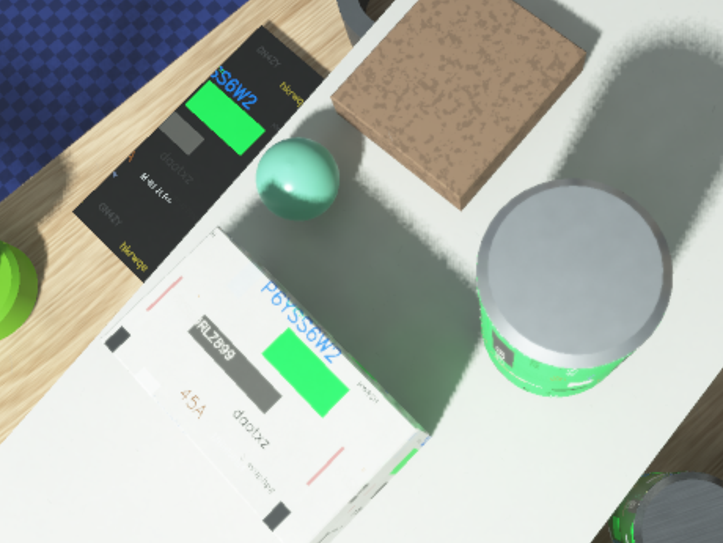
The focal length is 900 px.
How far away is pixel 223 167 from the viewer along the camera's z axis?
0.683 meters

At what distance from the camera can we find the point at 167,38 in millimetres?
1748

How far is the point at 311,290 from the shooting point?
1.431 feet

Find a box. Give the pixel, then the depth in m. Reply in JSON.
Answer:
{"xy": [264, 392], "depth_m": 0.354}

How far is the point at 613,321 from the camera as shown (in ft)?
0.958

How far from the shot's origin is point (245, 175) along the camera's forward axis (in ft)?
1.491

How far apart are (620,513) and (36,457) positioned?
1.095 feet

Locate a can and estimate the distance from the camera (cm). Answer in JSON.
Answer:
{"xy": [569, 285], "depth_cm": 29.7}

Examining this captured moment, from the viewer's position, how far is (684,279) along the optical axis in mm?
411

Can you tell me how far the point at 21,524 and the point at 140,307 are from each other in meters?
0.139

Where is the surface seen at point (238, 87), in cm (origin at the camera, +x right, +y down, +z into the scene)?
(-9.5, -14.3, 69.7)

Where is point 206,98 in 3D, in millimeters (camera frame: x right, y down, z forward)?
(-120, -134, 698)

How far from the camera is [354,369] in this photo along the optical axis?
351 millimetres

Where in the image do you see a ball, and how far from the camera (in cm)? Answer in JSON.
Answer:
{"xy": [297, 178], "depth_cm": 40.9}

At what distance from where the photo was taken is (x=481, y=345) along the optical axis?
41.8 cm
